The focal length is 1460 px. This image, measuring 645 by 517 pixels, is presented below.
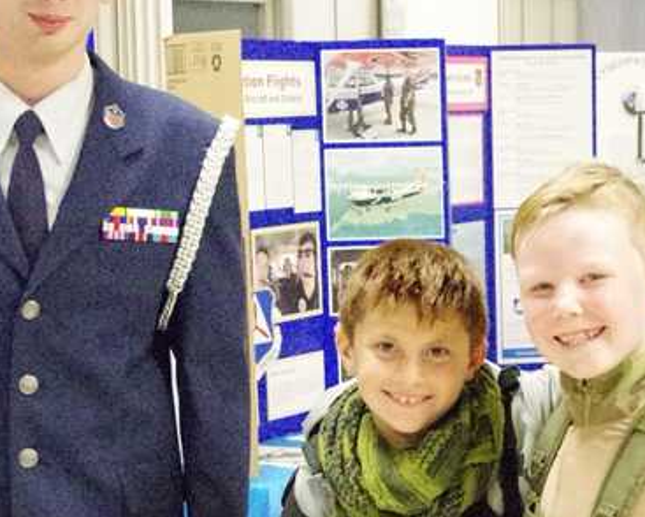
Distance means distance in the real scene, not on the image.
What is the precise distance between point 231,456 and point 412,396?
222mm

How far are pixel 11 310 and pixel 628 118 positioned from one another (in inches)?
114

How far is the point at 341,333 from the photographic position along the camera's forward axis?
1.65 metres

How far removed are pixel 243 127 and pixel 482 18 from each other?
4.66 m

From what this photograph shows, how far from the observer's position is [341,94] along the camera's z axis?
3235mm

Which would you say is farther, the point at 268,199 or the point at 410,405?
the point at 268,199

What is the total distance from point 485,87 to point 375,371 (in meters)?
2.16

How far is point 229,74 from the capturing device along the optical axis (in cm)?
282

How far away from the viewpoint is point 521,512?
157 cm

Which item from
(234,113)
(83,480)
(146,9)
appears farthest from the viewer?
(146,9)

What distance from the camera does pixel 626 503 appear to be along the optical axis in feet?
4.35

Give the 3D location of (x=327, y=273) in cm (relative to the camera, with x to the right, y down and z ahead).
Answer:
(1, 3, 324)

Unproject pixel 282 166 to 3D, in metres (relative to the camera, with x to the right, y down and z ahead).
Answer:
(-0.09, -0.20, 3.11)

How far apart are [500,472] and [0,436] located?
54 centimetres

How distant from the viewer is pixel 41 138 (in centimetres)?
158

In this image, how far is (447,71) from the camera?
11.4ft

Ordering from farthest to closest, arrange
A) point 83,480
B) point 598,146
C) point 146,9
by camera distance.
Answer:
1. point 146,9
2. point 598,146
3. point 83,480

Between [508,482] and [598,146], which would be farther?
[598,146]

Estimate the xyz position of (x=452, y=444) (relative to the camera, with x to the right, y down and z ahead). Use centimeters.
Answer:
(14, 20, 154)

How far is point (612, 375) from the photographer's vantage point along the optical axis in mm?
1379

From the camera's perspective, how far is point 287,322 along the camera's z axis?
3.13 meters

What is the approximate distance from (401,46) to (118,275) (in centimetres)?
181

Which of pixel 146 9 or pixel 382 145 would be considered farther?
pixel 146 9
